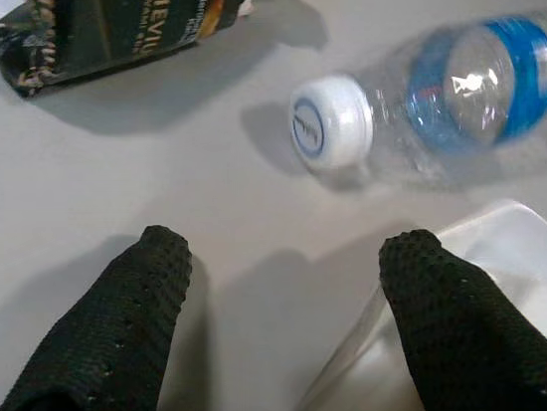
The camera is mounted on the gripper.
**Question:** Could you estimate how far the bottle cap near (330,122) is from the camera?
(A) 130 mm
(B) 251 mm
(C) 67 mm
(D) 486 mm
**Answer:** (A)

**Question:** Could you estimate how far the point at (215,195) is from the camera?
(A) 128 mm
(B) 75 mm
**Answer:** (A)

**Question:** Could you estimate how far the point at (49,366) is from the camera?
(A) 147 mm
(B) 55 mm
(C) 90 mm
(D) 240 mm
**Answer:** (B)

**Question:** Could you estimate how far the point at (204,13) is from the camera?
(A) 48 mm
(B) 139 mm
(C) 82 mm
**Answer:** (B)

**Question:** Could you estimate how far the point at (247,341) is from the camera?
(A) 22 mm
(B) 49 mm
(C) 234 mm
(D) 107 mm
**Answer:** (D)

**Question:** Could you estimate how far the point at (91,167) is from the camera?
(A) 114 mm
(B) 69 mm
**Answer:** (A)

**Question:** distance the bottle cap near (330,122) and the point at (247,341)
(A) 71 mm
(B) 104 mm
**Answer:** (A)

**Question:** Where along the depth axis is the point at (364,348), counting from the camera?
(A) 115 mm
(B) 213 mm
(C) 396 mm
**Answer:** (A)

